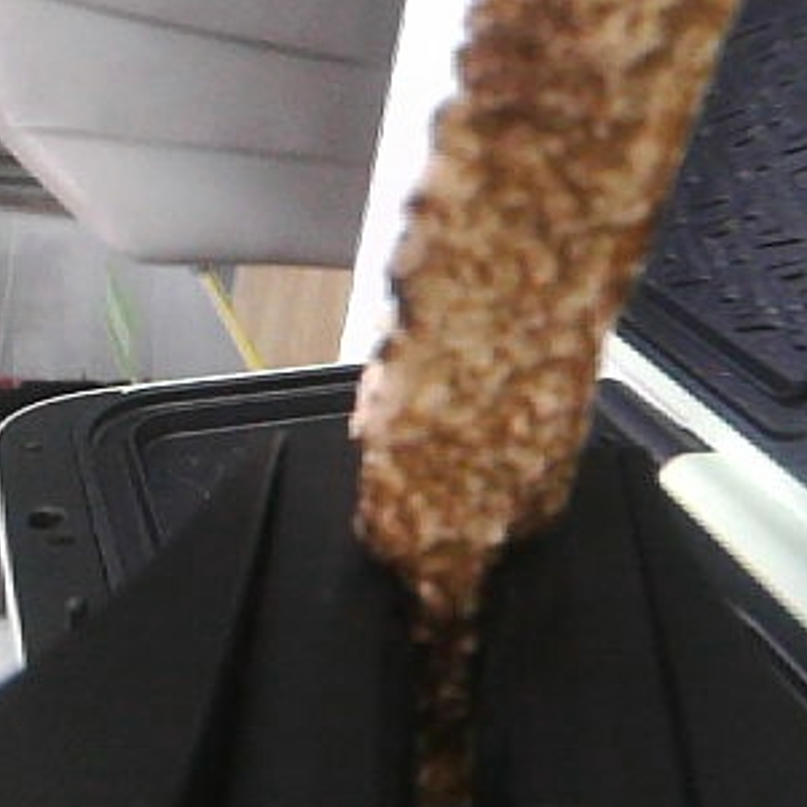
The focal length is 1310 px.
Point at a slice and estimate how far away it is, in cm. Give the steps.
Position in the image: (599, 111)
Edges: (399, 229), (626, 295)
Span in the image = sqrt((626 - 399)^2 + (295 - 229)^2) = 236 px
Physical span ≈ 1.6 cm
Distance = focal length * physical span / span in the image = 1310 * 1.6 / 236 = 8.9 cm
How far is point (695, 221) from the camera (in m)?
0.39
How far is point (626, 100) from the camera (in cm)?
8.2
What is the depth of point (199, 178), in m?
1.44
